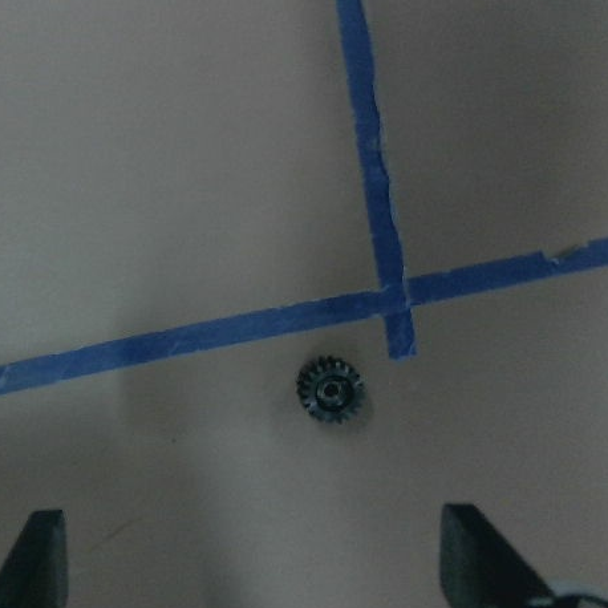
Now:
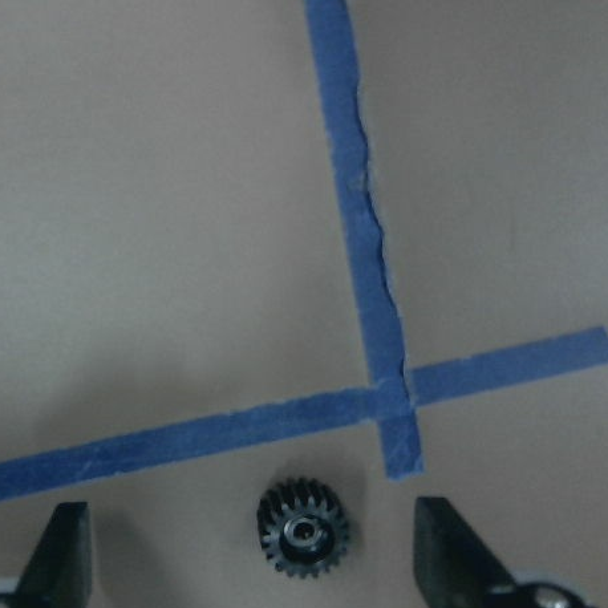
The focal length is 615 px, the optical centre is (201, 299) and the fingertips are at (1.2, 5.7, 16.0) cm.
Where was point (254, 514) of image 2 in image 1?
[296, 380]
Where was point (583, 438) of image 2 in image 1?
[529, 332]
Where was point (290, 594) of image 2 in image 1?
[322, 434]
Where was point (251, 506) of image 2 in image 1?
[293, 375]
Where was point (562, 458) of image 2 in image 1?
[515, 346]
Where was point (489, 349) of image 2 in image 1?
[462, 266]
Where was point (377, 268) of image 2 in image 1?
[385, 205]
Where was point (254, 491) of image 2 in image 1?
[296, 364]
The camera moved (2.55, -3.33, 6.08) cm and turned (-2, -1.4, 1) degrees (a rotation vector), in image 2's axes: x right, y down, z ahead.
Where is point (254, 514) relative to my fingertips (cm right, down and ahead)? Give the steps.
Match in image 1: (296, 380)
Lens distortion: small
With the camera's turn undone = (296, 380) rotated by (2, 1.4, -1) degrees = (312, 357)
Disparity in y = 357 - 514 = -157 px
Pixels from centre = 357 - 299 = 58 px
Depth = (focal length * move down - pixels from centre * move ahead) / disparity = (615 * (-3.33) - 58 * 6.08) / (-157) = (-2047.95 - 352.64) / (-157) = -2400.59 / (-157) = 15.3 cm
Right of the camera = (x - centre x) * depth / focal length = (254 - 201) * 15.3 / 615 = 1.3 cm
Down from the camera = (y - centre y) * depth / focal length = (514 - 299) * 15.3 / 615 = 5.3 cm
Offset = (right, down, depth) - fingertips = (1.3, 5.3, 15.3) - (1.2, 5.7, 16.0) = (0.1, -0.4, -0.7) cm
Between the fingers? yes
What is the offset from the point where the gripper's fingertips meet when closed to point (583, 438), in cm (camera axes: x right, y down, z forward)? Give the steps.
Match in image 1: (529, 332)
Lens distortion: small
With the camera's turn undone = (529, 332) rotated by (2, 1.4, -1) degrees = (549, 305)
Disparity in y = 305 - 438 = -133 px
Pixels from centre = 305 - 299 = 6 px
Depth = (focal length * move down - pixels from centre * move ahead) / disparity = (615 * (-3.33) - 6 * 6.08) / (-133) = (-2047.95 - 36.48) / (-133) = -2084.43 / (-133) = 15.7 cm
Right of the camera = (x - centre x) * depth / focal length = (583 - 201) * 15.7 / 615 = 9.8 cm
Down from the camera = (y - centre y) * depth / focal length = (438 - 299) * 15.7 / 615 = 3.5 cm
Offset = (right, down, depth) - fingertips = (9.8, 3.5, 15.7) - (1.2, 5.7, 16.0) = (8.6, -2.2, -0.3) cm
Between the fingers? no
